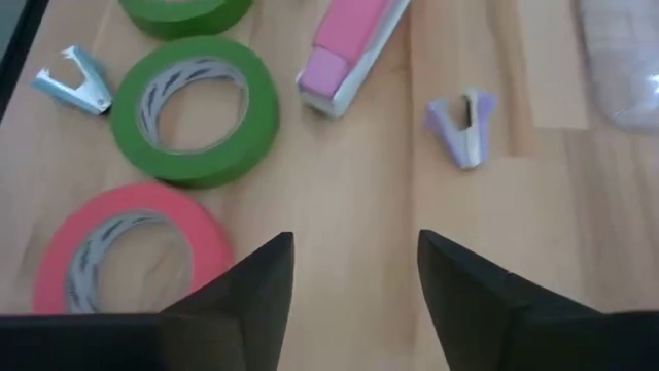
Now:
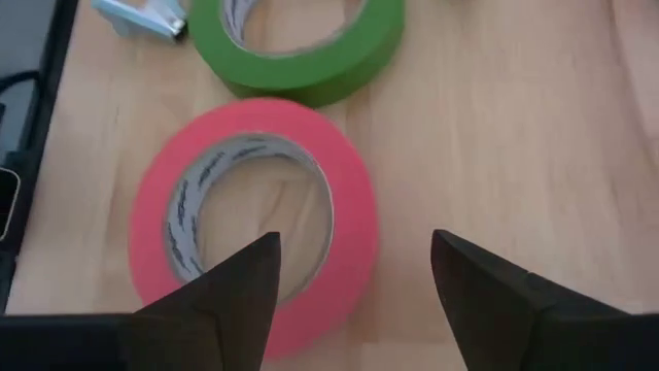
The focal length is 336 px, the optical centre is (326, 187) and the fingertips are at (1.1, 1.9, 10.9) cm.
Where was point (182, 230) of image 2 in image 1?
[83, 276]
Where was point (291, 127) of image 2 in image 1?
[173, 209]
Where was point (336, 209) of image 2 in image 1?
[193, 274]
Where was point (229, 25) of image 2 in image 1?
[143, 121]
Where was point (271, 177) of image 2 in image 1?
[160, 238]
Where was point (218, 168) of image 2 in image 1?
[119, 229]
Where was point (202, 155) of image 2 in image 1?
[104, 221]
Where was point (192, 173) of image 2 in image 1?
[95, 234]
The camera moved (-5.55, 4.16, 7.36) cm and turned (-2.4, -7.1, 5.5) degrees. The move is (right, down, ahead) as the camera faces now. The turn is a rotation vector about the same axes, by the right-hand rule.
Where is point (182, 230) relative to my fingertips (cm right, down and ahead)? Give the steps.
Same point in image 1: (83, 276)
Lens distortion: small
Without the rotation = (83, 276) rotated by (2.4, 7.1, -5.5) degrees = (151, 274)
Disparity in y = 274 - 230 = 44 px
Pixels from centre = 274 - 187 = 87 px
Depth = (focal length · move down - pixels from centre · move ahead) / disparity = (336 · 4.16 - 87 · 7.36) / 44 = (1397.76 - 640.32) / 44 = 757.44 / 44 = 17.2 cm
Right of the camera = (x - centre x) · depth / focal length = (182 - 326) · 17.2 / 336 = -7.4 cm
Down from the camera = (y - centre y) · depth / focal length = (230 - 187) · 17.2 / 336 = 2.2 cm
From the fingertips = (right, down, depth) - fingertips = (-7.4, 2.2, 17.2) - (1.1, 1.9, 10.9) = (-8.5, 0.3, 6.3) cm
Between the fingers? no
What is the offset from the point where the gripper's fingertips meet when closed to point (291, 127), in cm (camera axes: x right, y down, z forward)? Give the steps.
Same point in image 1: (173, 209)
Lens distortion: small
Without the rotation = (173, 209) rotated by (2.4, 7.1, -5.5) degrees = (223, 206)
Disparity in y = 206 - 127 = 79 px
Pixels from centre = 206 - 187 = 19 px
Depth = (focal length · move down - pixels from centre · move ahead) / disparity = (336 · 4.16 - 19 · 7.36) / 79 = (1397.76 - 139.84) / 79 = 1257.92 / 79 = 15.9 cm
Right of the camera = (x - centre x) · depth / focal length = (291 - 326) · 15.9 / 336 = -1.7 cm
Down from the camera = (y - centre y) · depth / focal length = (127 - 187) · 15.9 / 336 = -2.8 cm
From the fingertips = (right, down, depth) - fingertips = (-1.7, -2.8, 15.9) - (1.1, 1.9, 10.9) = (-2.8, -4.7, 5.0) cm
Between the fingers? no
